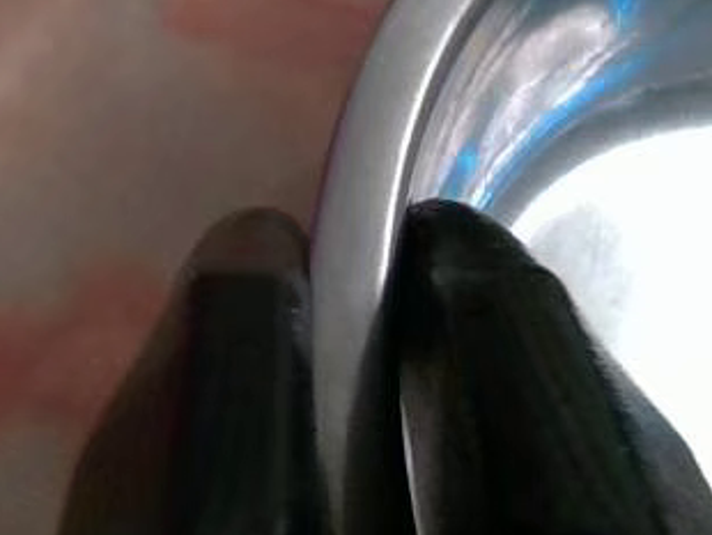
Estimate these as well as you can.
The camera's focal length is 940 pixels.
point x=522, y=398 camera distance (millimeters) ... 67
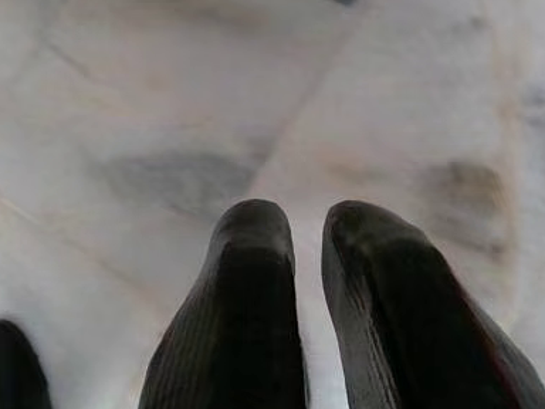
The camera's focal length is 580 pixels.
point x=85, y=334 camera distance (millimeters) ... 652
